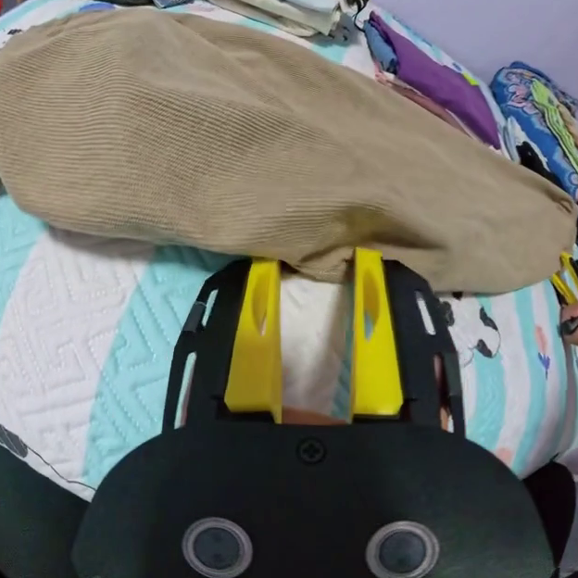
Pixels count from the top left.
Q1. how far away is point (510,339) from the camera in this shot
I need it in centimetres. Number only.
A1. 28.3

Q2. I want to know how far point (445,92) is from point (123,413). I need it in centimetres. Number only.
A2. 67.9

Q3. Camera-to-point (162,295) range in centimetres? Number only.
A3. 16.4

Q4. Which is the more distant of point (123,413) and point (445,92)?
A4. point (445,92)

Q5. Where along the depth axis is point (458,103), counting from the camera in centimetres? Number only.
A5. 37.9

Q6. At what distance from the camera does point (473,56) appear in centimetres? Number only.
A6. 82.3

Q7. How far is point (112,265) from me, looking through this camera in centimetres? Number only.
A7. 15.6

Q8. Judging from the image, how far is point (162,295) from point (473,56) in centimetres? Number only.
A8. 182.2

